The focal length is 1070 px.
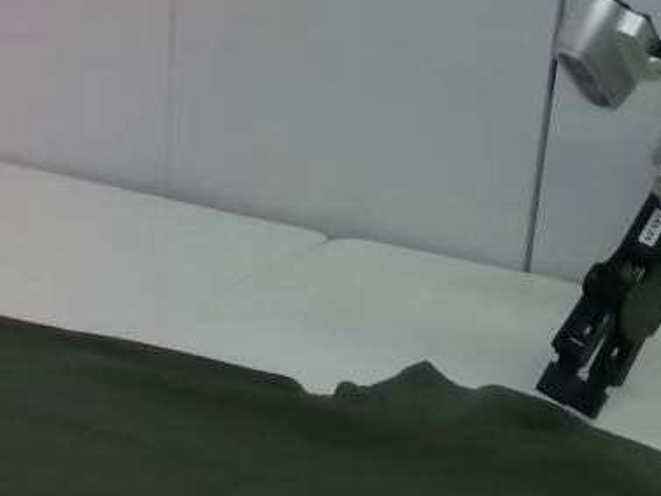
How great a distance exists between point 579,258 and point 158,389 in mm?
413

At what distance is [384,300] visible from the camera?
2.628 ft

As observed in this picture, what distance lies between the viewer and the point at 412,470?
542 mm

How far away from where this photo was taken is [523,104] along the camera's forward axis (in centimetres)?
86.9

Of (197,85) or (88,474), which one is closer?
(88,474)

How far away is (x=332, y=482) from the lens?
526mm

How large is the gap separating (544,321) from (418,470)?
0.903 ft

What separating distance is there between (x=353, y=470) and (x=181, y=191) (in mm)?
546

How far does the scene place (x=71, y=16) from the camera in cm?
103.3

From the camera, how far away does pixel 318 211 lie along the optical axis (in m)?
0.977

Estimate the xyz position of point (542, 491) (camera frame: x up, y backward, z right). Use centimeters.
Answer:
(-12.1, -52.8, 10.5)

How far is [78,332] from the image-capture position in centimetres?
68.2

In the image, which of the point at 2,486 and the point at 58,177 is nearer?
the point at 2,486

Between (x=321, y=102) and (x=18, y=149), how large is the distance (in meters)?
0.348

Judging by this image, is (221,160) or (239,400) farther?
(221,160)

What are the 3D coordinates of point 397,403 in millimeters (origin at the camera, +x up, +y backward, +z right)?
(-89, -607, 38)

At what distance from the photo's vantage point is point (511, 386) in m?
0.666

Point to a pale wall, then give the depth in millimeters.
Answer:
[332, 34], 926 millimeters
